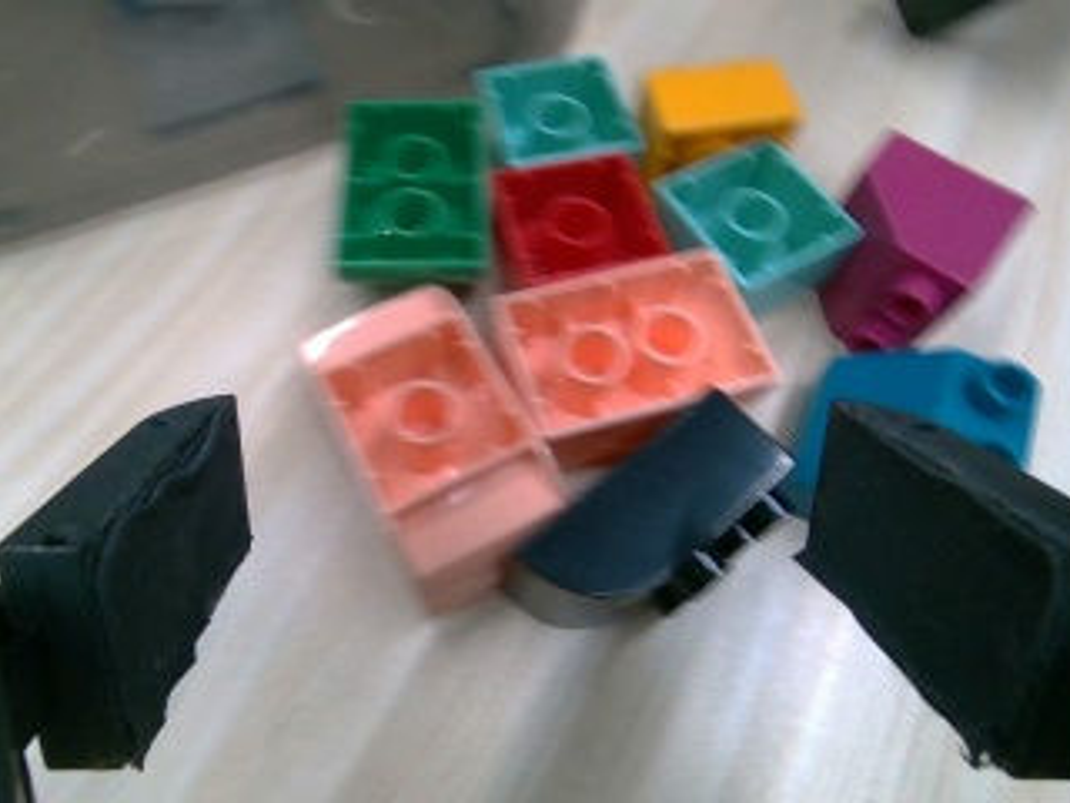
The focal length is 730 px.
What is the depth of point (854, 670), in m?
0.138
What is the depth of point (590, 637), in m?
0.141
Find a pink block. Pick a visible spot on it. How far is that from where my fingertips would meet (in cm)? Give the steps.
Where the fingertips would meet: at (525, 449), depth ≈ 11.4 cm
Pink block: at (446, 453), depth ≈ 13.7 cm
Ahead = object depth − fingertip depth = 13.7 − 11.4 = 2.3 cm
Right of the fingertips ≈ -1.3 cm
Down from the fingertips ≈ 0.2 cm
Straight-line distance = √(ahead² + right² + down²) = √(2.3² + (-1.3)² + 0.2²) = 2.6 cm
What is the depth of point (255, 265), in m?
0.180
